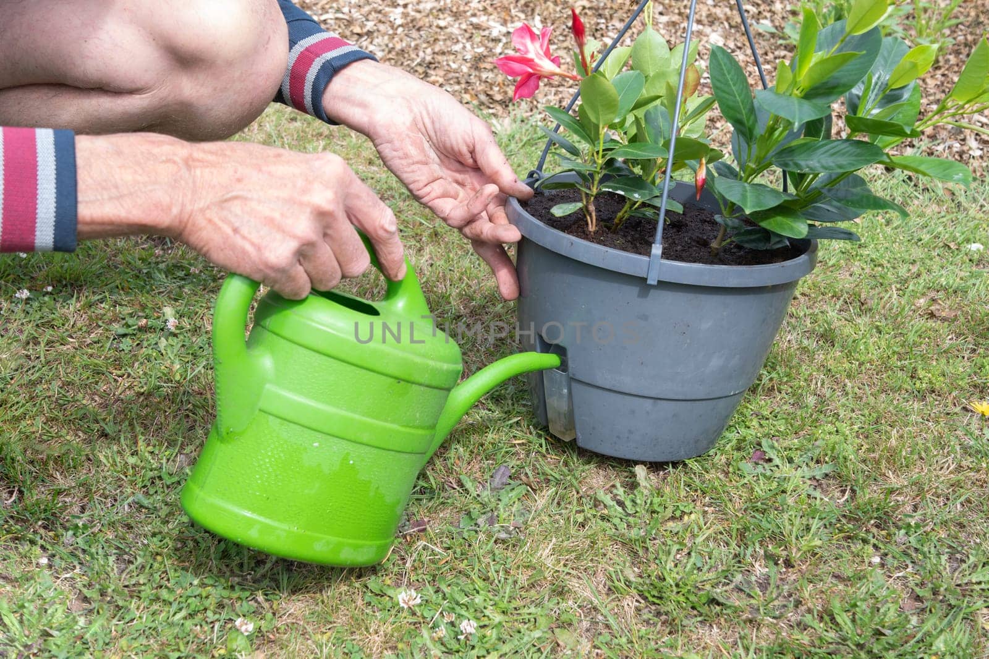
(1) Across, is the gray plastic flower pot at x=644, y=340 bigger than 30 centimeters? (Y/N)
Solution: N
